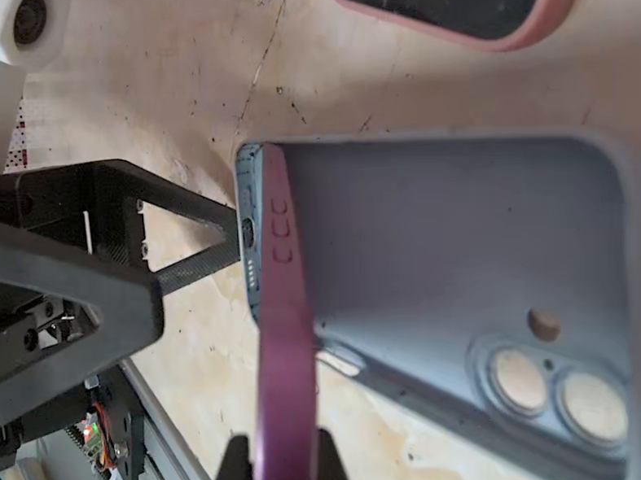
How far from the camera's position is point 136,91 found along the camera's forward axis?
311 millimetres

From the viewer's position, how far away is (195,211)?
22.9 centimetres

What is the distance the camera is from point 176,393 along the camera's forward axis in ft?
1.108

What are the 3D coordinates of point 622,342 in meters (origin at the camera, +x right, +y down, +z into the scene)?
(0.059, 0.018, 0.119)

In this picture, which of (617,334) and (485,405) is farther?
(485,405)

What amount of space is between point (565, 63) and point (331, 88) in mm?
78

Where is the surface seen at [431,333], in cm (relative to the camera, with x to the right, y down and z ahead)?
(3.0, 2.3, 15.9)

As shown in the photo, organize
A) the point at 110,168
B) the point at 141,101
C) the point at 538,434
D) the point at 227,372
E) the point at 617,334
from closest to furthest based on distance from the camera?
the point at 617,334, the point at 538,434, the point at 110,168, the point at 227,372, the point at 141,101

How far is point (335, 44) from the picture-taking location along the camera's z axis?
0.172m

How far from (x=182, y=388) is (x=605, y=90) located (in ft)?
0.918

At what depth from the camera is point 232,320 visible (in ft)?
0.867

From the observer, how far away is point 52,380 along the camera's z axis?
0.139 metres

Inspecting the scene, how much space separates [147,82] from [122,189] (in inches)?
3.56

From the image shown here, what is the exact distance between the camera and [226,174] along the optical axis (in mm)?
242

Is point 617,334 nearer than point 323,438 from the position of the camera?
No

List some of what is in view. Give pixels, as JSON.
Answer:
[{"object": "grey case", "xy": [450, 241]}]

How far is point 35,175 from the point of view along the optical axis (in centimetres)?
19.9

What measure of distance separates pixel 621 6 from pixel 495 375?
0.084 metres
